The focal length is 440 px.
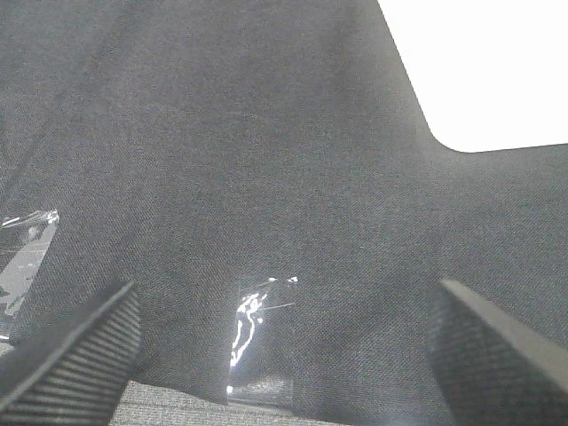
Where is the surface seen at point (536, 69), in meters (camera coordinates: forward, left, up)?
(0.487, -0.274, 0.139)

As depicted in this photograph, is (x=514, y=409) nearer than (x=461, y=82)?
Yes

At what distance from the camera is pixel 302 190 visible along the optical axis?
39.9 cm

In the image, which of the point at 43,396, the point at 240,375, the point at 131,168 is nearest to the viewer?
the point at 43,396

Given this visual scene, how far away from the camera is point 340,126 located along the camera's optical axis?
1.451ft

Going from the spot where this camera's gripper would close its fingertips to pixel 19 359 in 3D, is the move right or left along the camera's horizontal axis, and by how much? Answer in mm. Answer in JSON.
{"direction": "left", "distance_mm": 47}

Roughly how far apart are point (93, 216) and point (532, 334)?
0.36 meters

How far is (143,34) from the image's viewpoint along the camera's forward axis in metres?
0.51

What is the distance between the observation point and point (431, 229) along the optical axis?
37.9cm

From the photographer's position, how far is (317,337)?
32.8 centimetres

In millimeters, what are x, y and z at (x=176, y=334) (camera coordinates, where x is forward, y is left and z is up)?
(328, 80, -100)

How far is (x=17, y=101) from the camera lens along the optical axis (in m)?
0.45

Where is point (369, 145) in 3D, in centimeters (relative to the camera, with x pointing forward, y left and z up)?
(42.9, -8.2, 5.0)

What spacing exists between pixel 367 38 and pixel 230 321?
1.180ft

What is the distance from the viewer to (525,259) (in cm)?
36.5

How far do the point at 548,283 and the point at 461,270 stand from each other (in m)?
0.07

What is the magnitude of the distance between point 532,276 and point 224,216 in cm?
25.5

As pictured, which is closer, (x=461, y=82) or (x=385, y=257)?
(x=385, y=257)

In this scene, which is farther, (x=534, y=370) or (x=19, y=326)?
(x=19, y=326)

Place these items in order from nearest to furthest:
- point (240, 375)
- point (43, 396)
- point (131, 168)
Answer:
point (43, 396), point (240, 375), point (131, 168)

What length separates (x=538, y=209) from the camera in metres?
0.39

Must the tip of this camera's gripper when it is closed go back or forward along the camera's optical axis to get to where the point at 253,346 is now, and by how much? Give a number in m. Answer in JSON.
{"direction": "forward", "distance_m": 0.204}

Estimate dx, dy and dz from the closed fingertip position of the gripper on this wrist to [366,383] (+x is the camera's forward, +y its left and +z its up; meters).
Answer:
(0.191, -0.057, -0.098)

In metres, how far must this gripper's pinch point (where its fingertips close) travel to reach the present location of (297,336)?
0.22

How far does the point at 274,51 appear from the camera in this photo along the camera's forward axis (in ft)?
1.65

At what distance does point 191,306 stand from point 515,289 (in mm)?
252
